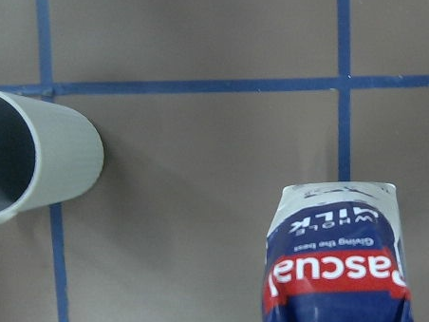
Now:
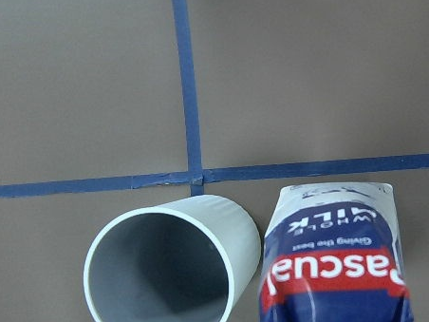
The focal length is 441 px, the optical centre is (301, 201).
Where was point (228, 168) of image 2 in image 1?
[76, 83]
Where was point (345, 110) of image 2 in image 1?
[179, 37]
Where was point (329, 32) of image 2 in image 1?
out of view
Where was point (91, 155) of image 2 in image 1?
out of view
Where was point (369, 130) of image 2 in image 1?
[200, 56]
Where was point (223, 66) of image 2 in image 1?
out of view
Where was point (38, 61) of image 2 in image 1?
out of view
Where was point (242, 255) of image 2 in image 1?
[63, 142]
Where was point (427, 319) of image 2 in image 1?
[247, 224]
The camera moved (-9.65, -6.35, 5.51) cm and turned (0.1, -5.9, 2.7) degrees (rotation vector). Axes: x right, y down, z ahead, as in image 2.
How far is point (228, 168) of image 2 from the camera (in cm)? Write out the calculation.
In image 1: (76, 83)
Lens distortion: small
Without the rotation = (76, 83) rotated by (-0.1, 5.9, -2.7) degrees = (126, 98)
Parallax in x = 126 - 228 = -102 px
Pixels from centre = 126 - 301 = -175 px
Depth = (focal length * move right - pixels from centre * move ahead) / parallax = (441 * (-9.65) - (-175) * 5.51) / (-102) = (-4255.65 - (-964.25)) / (-102) = -3291.4 / (-102) = 32.3 cm
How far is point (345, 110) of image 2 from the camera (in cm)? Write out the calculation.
In image 1: (179, 37)
Lens distortion: small
Without the rotation = (179, 37) rotated by (-0.1, 5.9, -2.7) degrees = (219, 46)
Parallax in x = 219 - 345 = -126 px
Pixels from centre = 219 - 301 = -82 px
Depth = (focal length * move right - pixels from centre * move ahead) / parallax = (441 * (-9.65) - (-82) * 5.51) / (-126) = (-4255.65 - (-451.82)) / (-126) = -3803.83 / (-126) = 30.2 cm
